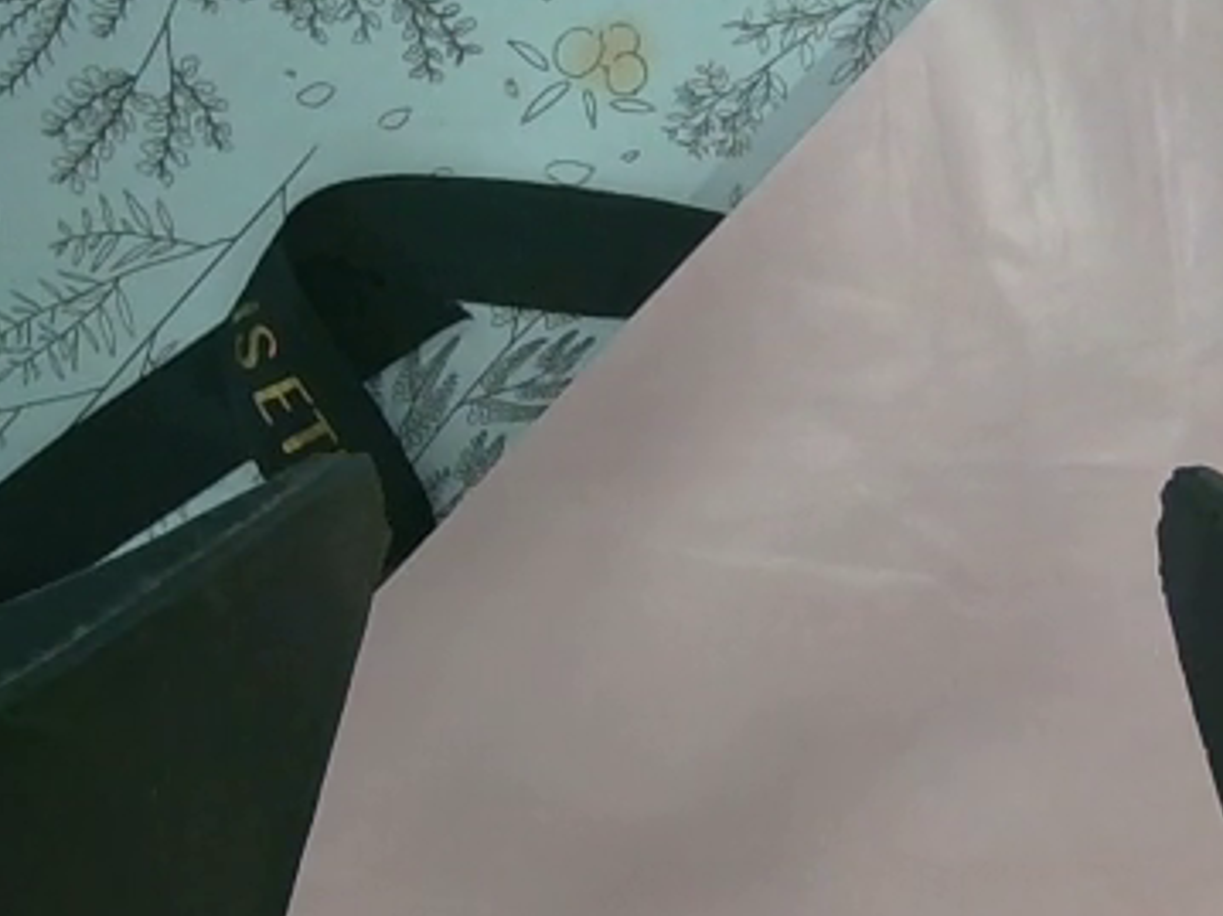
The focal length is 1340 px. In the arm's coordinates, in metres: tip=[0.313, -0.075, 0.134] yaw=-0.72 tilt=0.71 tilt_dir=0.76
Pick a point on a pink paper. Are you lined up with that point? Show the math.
Pink paper: pixel (771, 795)
Where the gripper would land, going straight down: (731, 334)
Gap right in the picture ≈ 0.009 m
Gap up in the picture ≈ -0.101 m
Picture right, in the arm's axes = (cos(yaw), sin(yaw)) = (cos(-0.72), sin(-0.72)) = (0.752, -0.659)
Picture up, in the arm's axes = (-sin(yaw), cos(yaw)) = (0.659, 0.752)
Move = gap right × picture right + gap up × picture up = 0.009 × (0.752, -0.659) + (-0.101) × (0.659, 0.752) = (-0.060, -0.082) m
Target = tip + move = (0.313, -0.075) + (-0.060, -0.082) = (0.253, -0.157) m
Distance to move = √((-0.060)² + (-0.082)²) = 0.102 m
Lined up (within 0.02 m)? 0.102 ≥ 0.02, so no
